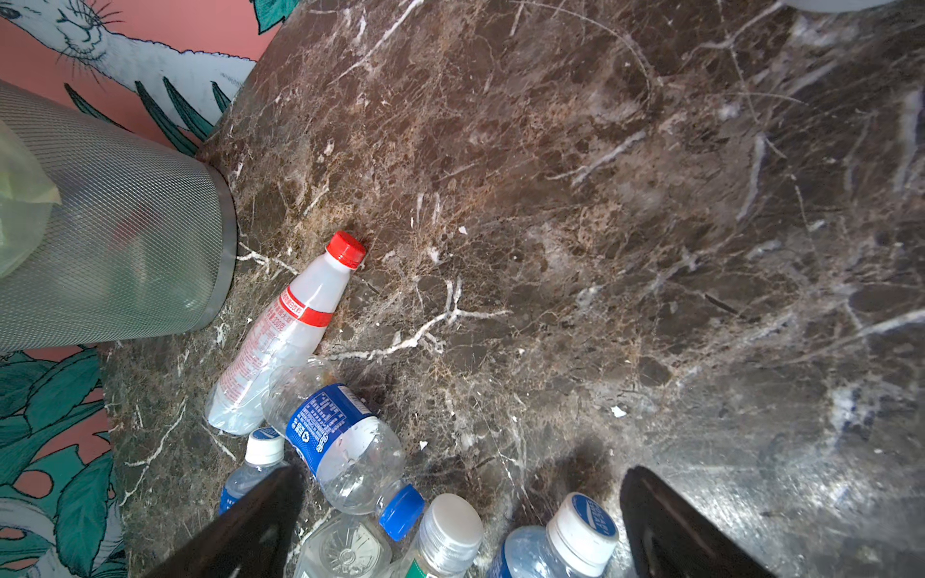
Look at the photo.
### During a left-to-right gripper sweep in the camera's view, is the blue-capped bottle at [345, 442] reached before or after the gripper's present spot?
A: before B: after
A

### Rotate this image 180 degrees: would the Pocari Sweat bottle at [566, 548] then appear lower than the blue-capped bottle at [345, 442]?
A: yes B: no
B

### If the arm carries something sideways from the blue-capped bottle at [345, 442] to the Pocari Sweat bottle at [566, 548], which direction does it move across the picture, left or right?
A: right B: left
A

